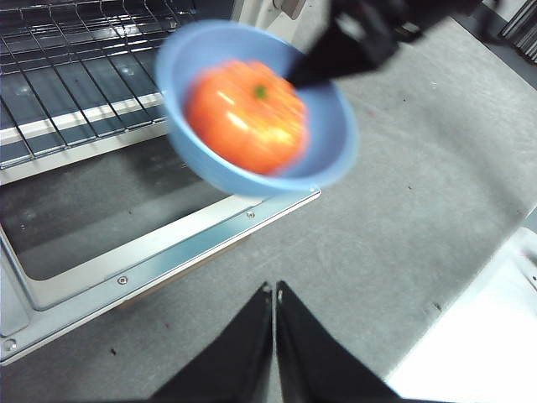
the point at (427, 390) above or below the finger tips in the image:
below
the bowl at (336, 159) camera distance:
271 millimetres
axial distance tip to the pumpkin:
147 millimetres
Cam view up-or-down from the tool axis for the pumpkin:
up
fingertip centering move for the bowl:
42 millimetres to the right, 4 millimetres up
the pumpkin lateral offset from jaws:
19 millimetres to the left
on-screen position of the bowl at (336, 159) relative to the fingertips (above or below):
above
